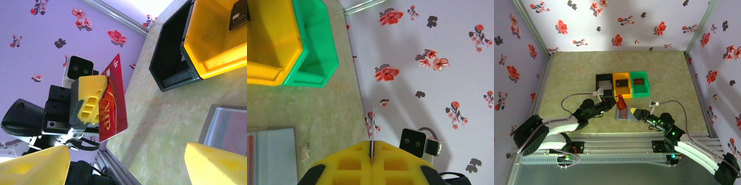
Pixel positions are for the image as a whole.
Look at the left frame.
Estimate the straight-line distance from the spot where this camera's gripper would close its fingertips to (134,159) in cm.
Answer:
35.2

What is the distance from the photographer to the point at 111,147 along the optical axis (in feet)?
2.033

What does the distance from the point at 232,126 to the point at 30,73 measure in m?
0.790

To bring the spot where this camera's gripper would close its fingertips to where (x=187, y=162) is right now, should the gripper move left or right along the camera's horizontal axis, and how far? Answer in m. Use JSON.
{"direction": "right", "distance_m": 0.037}

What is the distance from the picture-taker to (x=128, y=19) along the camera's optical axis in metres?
0.876

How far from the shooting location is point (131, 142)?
47.0 cm

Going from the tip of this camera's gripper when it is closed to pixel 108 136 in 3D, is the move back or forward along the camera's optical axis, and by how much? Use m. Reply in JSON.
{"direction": "forward", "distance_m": 0.054}

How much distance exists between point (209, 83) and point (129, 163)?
0.996ft

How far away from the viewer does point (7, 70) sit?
676mm

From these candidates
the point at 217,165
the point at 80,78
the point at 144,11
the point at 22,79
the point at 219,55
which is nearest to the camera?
the point at 217,165

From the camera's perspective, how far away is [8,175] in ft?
0.200

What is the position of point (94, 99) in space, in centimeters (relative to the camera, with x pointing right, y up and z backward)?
(-3.6, -0.8, -18.1)

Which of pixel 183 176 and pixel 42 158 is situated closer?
pixel 42 158

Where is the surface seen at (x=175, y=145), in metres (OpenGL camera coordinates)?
(0.099, -0.102, -0.291)

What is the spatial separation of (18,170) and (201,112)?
0.271 metres

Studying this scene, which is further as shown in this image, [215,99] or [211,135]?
[215,99]

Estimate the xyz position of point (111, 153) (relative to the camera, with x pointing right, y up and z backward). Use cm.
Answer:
(-5.1, -24.1, -59.3)

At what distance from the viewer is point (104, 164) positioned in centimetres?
60.1

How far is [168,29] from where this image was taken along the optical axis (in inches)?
15.43

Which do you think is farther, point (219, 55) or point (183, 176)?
point (183, 176)

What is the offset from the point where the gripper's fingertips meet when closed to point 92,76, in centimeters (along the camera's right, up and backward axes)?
(-4.0, 5.6, -8.7)

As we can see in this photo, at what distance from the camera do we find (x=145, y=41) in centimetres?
80.0

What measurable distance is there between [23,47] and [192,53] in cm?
76.4

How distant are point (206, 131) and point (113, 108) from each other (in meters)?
0.166

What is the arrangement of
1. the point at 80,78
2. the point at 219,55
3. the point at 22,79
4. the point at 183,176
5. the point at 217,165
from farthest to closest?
the point at 22,79 → the point at 183,176 → the point at 219,55 → the point at 80,78 → the point at 217,165

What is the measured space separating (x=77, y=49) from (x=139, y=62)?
33.6cm

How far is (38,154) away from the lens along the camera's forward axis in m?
0.077
